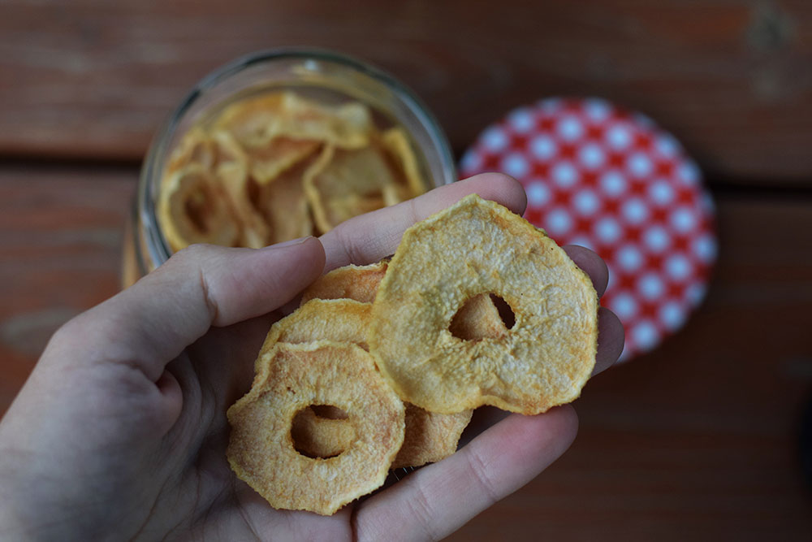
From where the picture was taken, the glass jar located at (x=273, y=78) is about 34 centimeters away.
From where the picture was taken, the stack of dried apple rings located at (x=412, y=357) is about 27 centimeters away.
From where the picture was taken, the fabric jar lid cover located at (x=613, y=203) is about 36 centimeters away.
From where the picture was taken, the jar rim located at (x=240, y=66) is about 33 centimeters away.
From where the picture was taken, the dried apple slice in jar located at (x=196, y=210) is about 33 centimeters away.
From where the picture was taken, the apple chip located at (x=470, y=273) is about 28 centimeters away.
